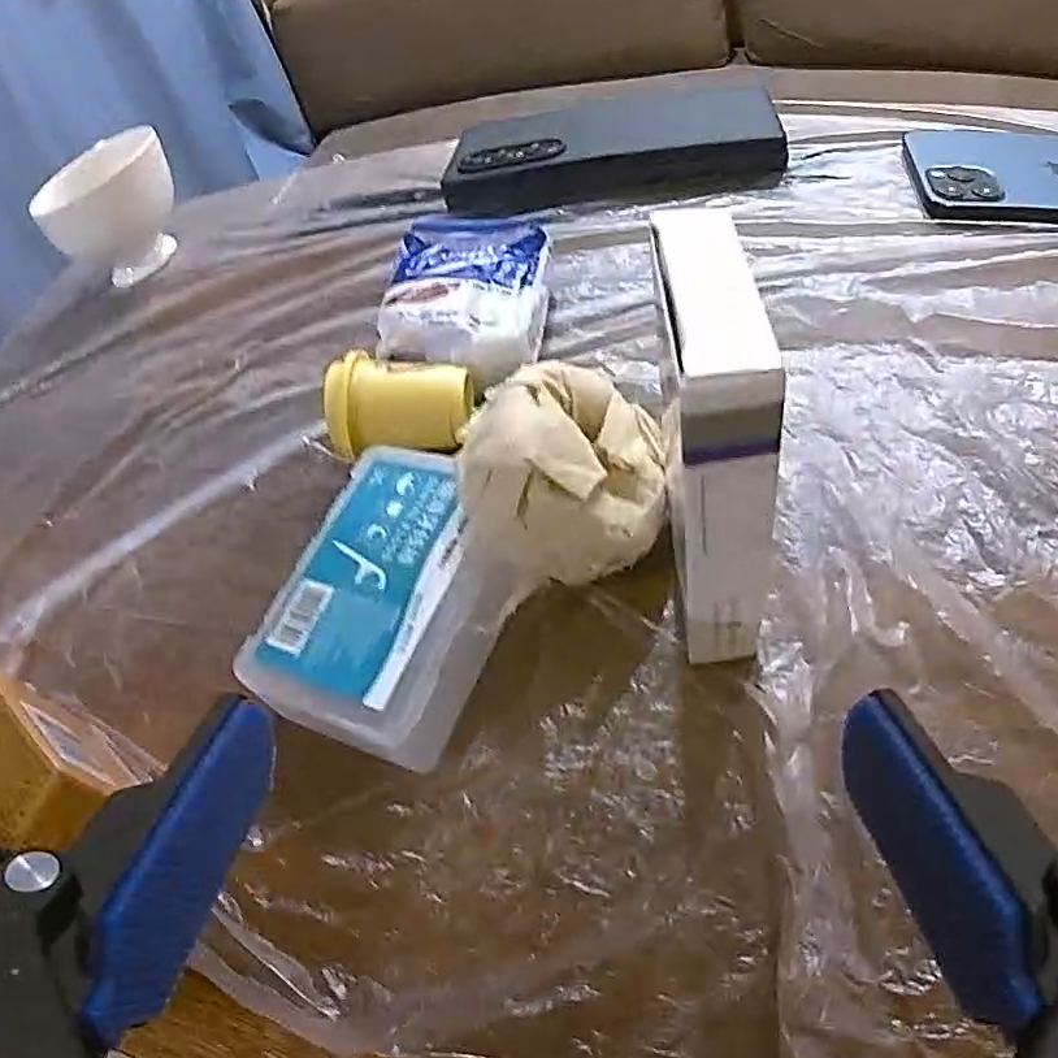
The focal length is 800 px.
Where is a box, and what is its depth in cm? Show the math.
Position in the image: (720, 359)
Endpoints: (668, 437), (781, 429)
Apparent span = √((781 - 668)² + (437 - 429)²) = 113 px
Real span ≈ 1.8 cm
Depth = focal length · real span / apparent span = 800 · 1.8 / 113 = 12.7 cm
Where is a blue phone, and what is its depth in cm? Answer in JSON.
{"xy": [966, 172], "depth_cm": 28.0}
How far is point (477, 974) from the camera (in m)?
0.149
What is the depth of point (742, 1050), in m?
0.128
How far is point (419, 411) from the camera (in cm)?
23.1
